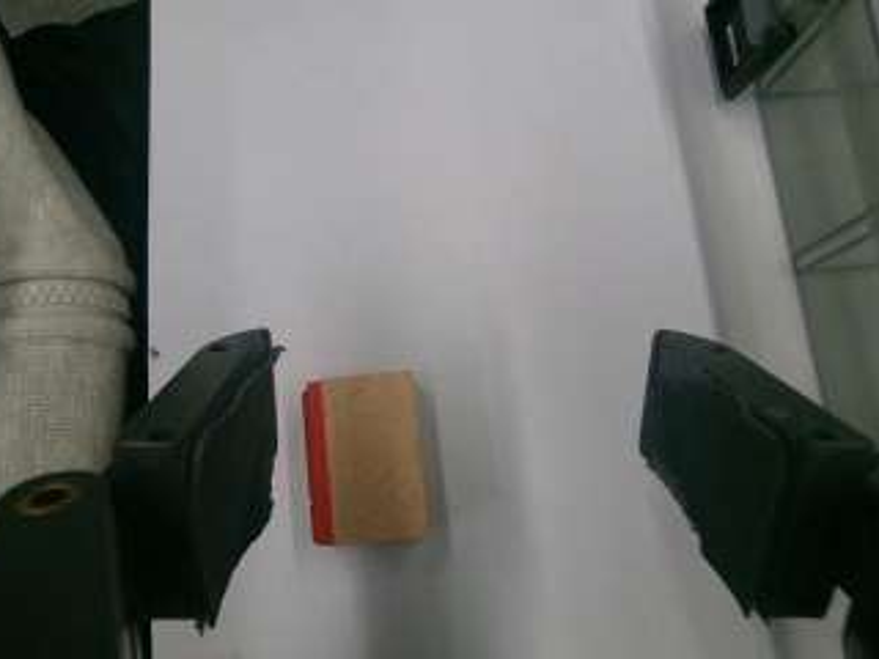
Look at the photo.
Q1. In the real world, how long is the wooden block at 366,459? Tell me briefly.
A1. Around 34 mm, longest side.

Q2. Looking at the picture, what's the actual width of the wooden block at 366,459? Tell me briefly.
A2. Close to 23 mm.

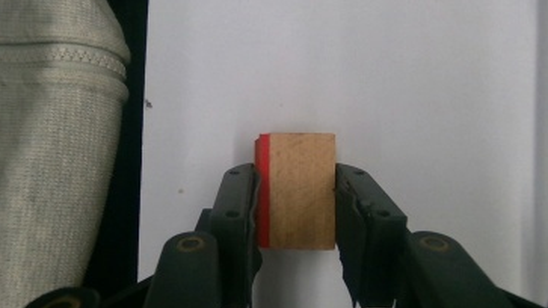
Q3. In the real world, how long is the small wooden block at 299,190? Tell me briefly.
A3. Around 29 mm, longest side.

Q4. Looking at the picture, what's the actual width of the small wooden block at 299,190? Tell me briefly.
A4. Close to 19 mm.

